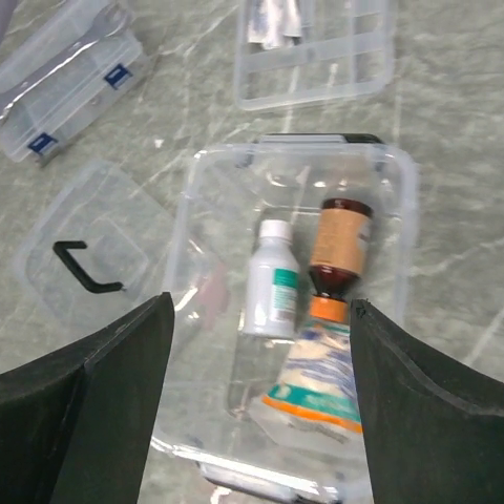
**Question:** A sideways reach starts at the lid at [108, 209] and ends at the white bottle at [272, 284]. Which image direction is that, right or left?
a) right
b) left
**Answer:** a

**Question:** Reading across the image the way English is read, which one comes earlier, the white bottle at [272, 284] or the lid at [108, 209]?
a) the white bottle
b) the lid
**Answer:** b

